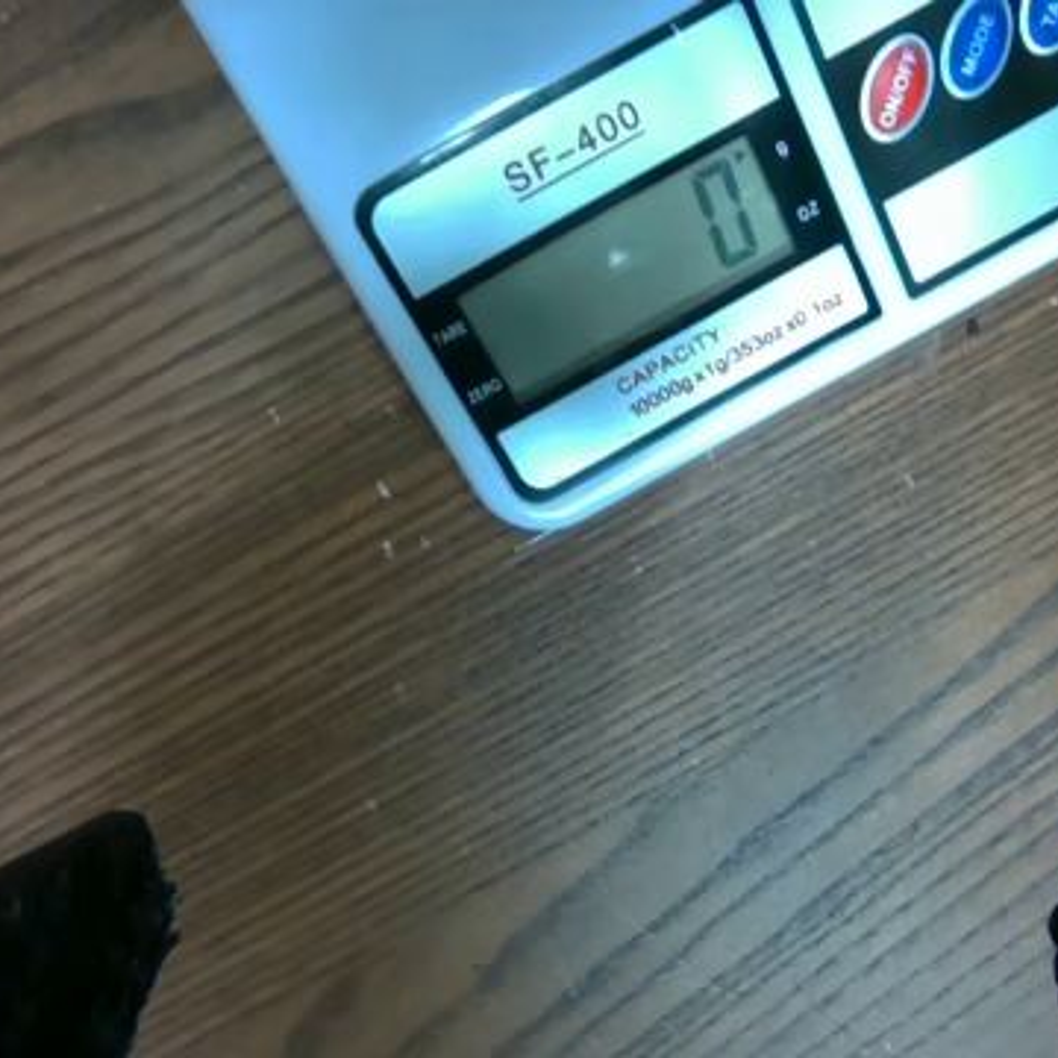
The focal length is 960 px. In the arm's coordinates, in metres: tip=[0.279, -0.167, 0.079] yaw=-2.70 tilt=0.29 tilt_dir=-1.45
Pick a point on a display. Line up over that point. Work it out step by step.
Display: at (633, 295)
Where the gripper would land: (586, 623)
Gap right in the picture ≈ 0.006 m
Gap up in the picture ≈ 0.059 m
Picture right, in the arm's axes = (cos(yaw), sin(yaw)) = (cos(-2.70), sin(-2.70)) = (-0.904, -0.427)
Picture up, in the arm's axes = (-sin(yaw), cos(yaw)) = (0.427, -0.904)
Move = gap right · picture right + gap up · picture up = 0.006 · (-0.904, -0.427) + 0.059 · (0.427, -0.904) = (0.020, -0.056) m
Target = tip + move = (0.279, -0.167) + (0.020, -0.056) = (0.299, -0.223) m
Length of the move = √(0.020² + (-0.056)²) = 0.059 m
Lined up before moving (within 0.02 m)? 0.059 ≥ 0.02, so no
